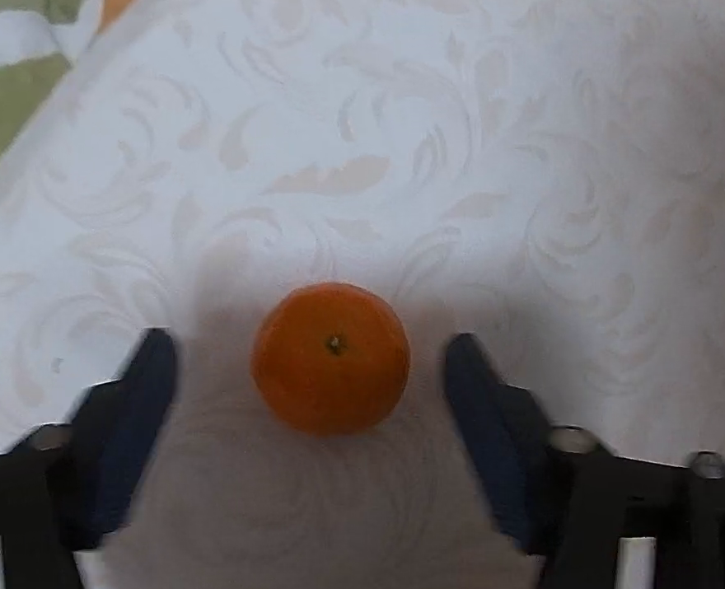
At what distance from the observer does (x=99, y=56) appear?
163 mm

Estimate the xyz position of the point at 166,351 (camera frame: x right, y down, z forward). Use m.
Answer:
(-0.042, 0.013, 0.104)

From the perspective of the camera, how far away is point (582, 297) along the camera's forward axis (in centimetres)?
14.5

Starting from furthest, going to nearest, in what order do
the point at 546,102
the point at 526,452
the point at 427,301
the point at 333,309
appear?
the point at 546,102 → the point at 427,301 → the point at 333,309 → the point at 526,452

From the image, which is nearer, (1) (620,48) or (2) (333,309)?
(2) (333,309)

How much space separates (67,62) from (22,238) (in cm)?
29.2

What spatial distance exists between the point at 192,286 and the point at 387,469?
74mm

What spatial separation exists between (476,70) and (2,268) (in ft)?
0.58

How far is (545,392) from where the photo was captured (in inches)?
5.40

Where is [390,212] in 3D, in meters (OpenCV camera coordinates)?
(0.008, -0.024, 0.148)

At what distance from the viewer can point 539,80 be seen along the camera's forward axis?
16.6 cm

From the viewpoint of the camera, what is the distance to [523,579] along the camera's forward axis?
0.403 feet

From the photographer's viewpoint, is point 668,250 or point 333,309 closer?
point 333,309

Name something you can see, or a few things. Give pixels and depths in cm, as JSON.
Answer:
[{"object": "mandarin", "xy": [329, 358], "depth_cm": 10.4}]

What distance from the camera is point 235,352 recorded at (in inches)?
5.31

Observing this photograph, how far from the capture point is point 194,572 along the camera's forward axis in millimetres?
118

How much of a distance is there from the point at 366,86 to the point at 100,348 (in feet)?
0.39

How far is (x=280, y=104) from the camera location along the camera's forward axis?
0.511 feet
